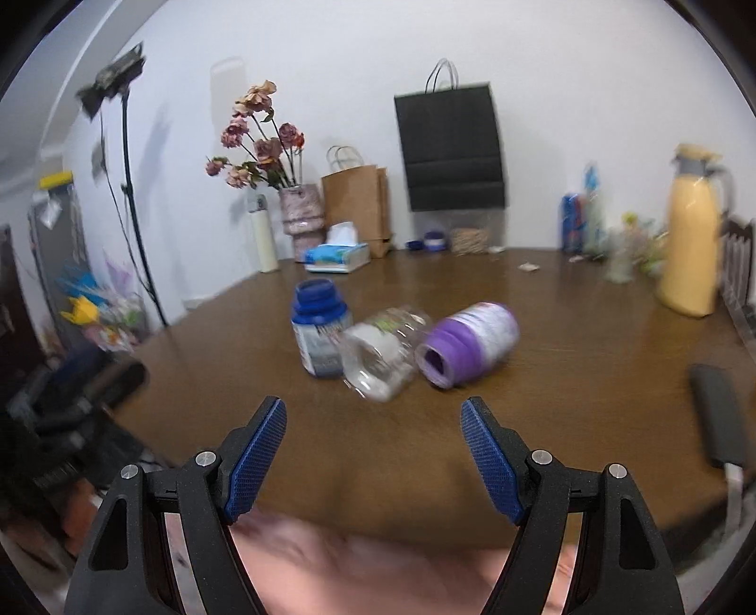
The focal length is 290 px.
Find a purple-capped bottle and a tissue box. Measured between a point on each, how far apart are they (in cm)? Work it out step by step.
Purple-capped bottle: pixel (468, 342), depth ~ 24.7 cm
Tissue box: pixel (324, 259), depth ~ 69.1 cm
Difference across the image ~ 26.5 cm
Depth difference = 69.1 - 24.7 = 44.4 cm
Straight-line distance = sqrt(difference across the image**2 + depth difference**2) = sqrt(26.5**2 + 44.4**2) = 51.7 cm
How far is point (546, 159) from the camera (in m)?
0.612
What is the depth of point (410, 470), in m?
0.196
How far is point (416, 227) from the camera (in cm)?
83.0
